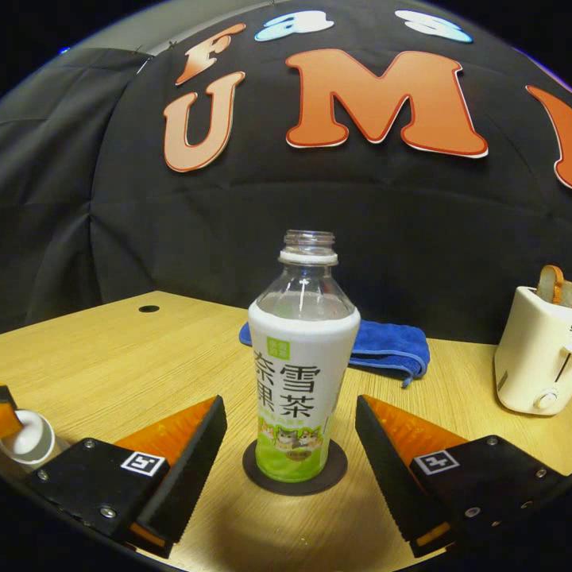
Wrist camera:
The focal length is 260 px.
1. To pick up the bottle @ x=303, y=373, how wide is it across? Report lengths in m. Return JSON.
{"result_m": 0.049}
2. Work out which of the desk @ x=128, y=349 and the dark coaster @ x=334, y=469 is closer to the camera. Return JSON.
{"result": "dark coaster"}
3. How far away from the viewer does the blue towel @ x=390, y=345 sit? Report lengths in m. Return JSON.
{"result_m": 0.349}
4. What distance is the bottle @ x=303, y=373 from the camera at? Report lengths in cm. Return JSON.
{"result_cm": 11.5}
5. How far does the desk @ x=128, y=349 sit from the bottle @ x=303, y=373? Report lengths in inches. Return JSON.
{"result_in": 16.5}
